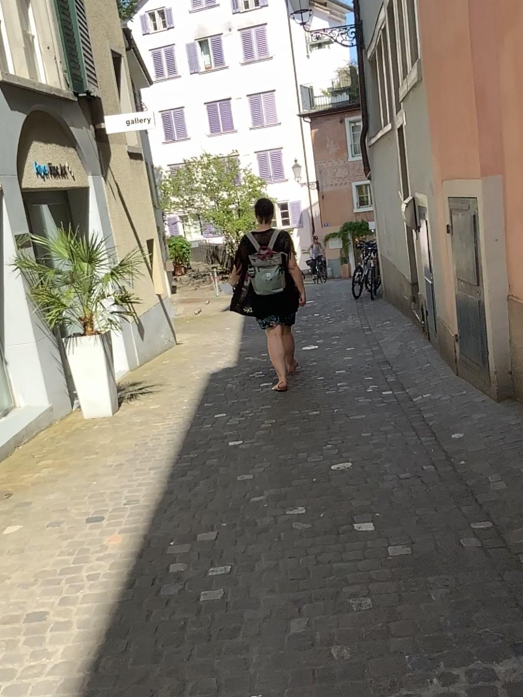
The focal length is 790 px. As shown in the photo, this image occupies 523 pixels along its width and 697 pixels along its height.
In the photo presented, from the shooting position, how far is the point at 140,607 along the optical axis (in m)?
2.98

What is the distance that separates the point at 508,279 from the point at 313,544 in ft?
7.63

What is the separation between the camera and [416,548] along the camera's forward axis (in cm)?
321

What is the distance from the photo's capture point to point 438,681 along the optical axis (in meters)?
2.26

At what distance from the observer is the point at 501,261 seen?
4897 millimetres

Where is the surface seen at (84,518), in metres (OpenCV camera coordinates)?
(-0.91, 0.88, 4.06)

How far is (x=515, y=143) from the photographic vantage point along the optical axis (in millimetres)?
4395

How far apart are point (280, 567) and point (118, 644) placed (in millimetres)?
753

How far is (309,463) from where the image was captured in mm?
4500

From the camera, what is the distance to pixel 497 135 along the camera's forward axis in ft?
15.2

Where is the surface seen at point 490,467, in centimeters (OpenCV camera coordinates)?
(119, 62, 403)

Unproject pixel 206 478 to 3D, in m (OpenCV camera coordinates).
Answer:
(-0.31, 0.74, 4.46)

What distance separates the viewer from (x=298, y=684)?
234cm

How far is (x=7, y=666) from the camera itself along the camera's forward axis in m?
2.69
